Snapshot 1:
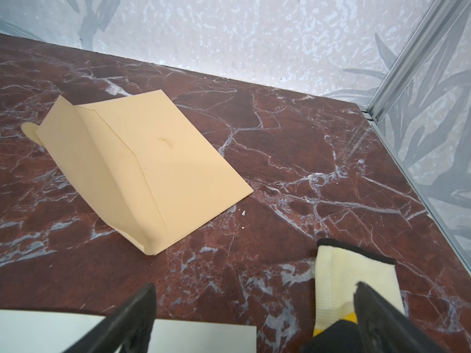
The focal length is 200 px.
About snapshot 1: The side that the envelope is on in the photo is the left.
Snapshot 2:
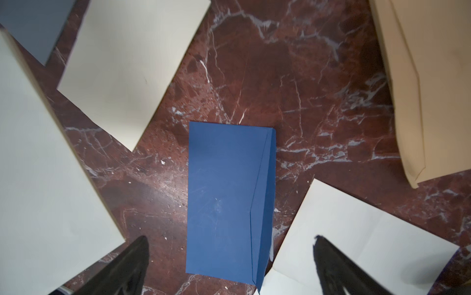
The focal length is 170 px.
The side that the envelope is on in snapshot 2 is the right.
